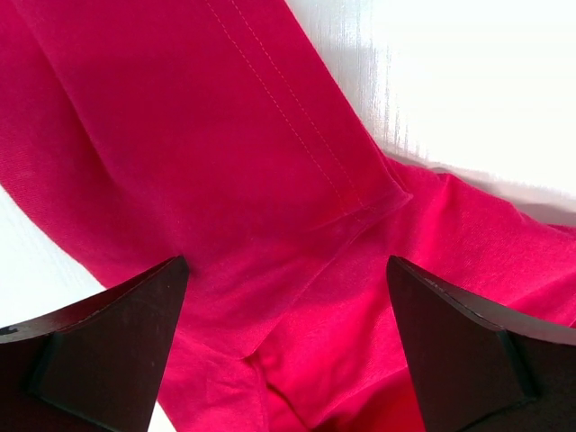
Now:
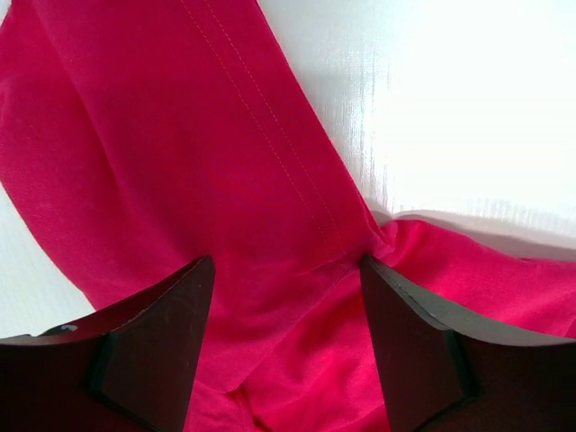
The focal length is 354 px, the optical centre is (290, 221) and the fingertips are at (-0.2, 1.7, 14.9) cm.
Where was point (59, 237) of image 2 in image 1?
[46, 207]
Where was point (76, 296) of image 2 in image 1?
[79, 268]
